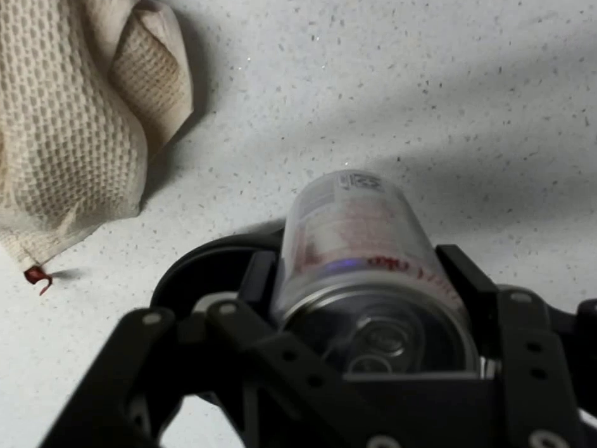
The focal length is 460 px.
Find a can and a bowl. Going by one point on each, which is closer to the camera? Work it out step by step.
Can: pixel (354, 228), depth ≈ 14.5 cm
Bowl: pixel (199, 272), depth ≈ 24.2 cm
Comparison: 14.5 < 24.2
Closer to the camera: can
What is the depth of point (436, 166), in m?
0.272
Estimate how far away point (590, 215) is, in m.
0.274
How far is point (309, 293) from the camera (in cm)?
12.5
